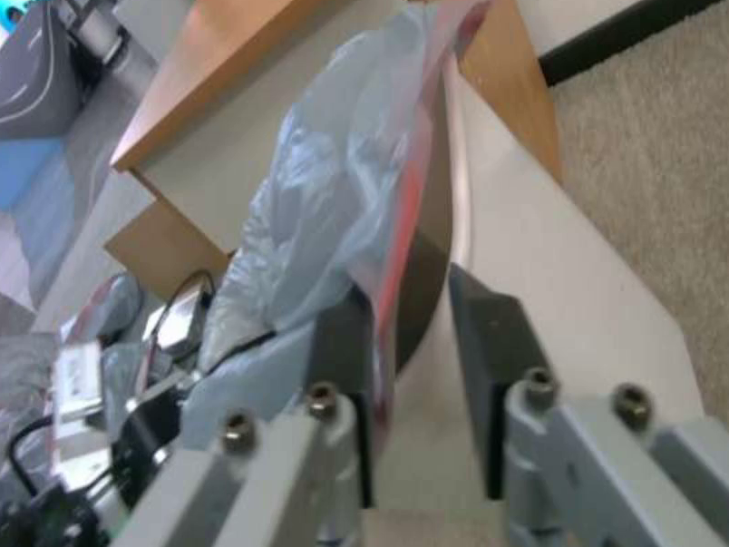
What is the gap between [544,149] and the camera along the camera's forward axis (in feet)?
2.028

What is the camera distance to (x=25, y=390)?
148.3 centimetres

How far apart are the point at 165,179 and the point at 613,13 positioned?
2.312ft

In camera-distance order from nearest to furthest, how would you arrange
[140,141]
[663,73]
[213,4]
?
[140,141]
[213,4]
[663,73]

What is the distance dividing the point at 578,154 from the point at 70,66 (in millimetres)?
5950

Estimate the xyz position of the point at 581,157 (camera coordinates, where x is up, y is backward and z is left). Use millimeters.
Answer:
(138, -686, -344)

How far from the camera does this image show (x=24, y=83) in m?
4.705

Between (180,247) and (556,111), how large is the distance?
37.61 inches

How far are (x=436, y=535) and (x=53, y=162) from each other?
5.852 meters

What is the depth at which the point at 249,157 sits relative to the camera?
1.600ft

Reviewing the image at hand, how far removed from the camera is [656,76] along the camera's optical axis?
0.664 m

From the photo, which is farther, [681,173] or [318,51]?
[681,173]

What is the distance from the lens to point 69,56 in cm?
509.8

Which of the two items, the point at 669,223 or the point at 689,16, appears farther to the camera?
the point at 689,16

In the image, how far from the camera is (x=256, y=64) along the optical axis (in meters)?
0.405

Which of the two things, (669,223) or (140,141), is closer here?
(140,141)

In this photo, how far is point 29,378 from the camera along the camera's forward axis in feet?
4.909

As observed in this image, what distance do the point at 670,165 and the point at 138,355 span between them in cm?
109.9

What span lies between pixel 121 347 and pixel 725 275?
1163mm

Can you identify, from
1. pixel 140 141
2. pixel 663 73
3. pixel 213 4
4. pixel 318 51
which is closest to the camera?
pixel 318 51

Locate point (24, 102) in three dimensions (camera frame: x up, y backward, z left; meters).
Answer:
(1.345, -4.707, 3.563)

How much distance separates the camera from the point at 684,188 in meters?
0.571

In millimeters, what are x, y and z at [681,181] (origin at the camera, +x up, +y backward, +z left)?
(92, -576, -427)
